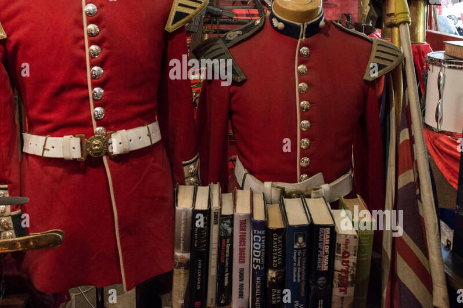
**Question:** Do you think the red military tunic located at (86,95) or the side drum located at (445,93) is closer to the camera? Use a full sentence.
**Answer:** Comparing the red military tunic located at (86,95) and the side drum located at (445,93), the smaller distance from the camera belongs to the red military tunic.

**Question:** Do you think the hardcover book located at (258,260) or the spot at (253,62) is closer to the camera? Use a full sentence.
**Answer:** Comparing the hardcover book located at (258,260) and the spot at (253,62), the smaller distance from the camera belongs to the hardcover book located at (258,260).

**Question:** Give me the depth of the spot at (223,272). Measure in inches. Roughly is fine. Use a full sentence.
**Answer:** The spot at (223,272) lies at roughly 45 inches from the camera.

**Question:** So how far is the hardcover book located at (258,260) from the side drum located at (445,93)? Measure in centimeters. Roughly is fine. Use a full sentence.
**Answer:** A straight line from the hardcover book located at (258,260) to the side drum located at (445,93) would be 128 centimeters long.

